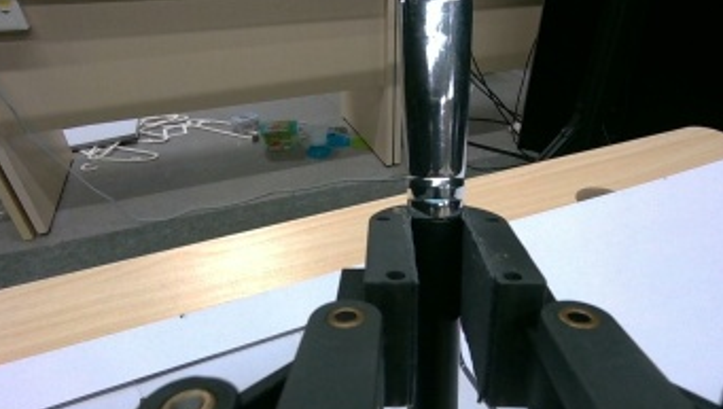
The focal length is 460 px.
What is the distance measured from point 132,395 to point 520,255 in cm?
22.5

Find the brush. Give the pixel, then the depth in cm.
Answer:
(435, 98), 9.4 cm

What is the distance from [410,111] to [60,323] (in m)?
0.302

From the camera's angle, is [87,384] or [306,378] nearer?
[306,378]

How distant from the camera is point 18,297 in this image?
12.80 inches

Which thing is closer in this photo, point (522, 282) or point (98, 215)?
point (522, 282)

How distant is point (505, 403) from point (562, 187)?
377 mm

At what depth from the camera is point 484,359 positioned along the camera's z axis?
0.080 metres

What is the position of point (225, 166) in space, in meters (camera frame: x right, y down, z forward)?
(-0.532, -0.150, 1.867)

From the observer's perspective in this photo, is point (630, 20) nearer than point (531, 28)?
Yes

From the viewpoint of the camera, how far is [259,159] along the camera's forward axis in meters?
1.905

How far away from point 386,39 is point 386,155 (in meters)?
0.454

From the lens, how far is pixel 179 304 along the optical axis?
1.028ft

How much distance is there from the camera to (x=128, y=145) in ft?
6.741

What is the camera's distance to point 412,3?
9.0 centimetres

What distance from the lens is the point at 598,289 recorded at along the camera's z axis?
0.280 metres

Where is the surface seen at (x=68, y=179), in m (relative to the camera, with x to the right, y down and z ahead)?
(-1.101, -0.095, 1.821)

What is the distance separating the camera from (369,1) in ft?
4.631
